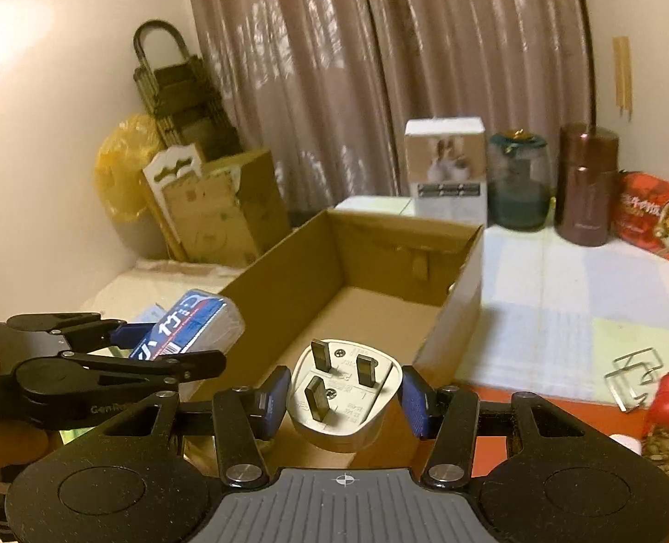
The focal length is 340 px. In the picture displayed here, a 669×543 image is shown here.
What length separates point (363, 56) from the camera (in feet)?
4.292

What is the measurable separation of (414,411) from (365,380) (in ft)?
0.097

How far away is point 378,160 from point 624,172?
1.269 m

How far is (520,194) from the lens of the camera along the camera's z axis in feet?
1.691

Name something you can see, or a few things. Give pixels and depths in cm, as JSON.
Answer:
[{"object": "smooth white plastic plug adapter", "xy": [346, 396], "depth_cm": 12.5}, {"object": "pale quilted tabletop", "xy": [576, 295], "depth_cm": 39.2}]

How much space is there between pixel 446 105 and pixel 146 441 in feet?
5.014

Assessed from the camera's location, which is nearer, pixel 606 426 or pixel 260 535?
pixel 260 535

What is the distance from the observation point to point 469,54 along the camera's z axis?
111.9 centimetres

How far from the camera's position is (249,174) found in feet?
3.777

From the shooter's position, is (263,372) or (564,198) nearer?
(263,372)

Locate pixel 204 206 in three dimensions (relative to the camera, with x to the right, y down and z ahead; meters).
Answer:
(-0.481, -0.244, 1.204)

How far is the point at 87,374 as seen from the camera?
0.430 feet

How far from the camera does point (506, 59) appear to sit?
1046 millimetres

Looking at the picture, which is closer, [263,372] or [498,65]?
[263,372]

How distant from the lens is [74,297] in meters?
1.265

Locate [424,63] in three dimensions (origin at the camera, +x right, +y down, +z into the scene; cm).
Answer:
(35.7, -85.7, 119.2)

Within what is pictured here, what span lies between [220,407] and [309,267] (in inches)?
14.66

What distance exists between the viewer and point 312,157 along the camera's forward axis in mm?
1749
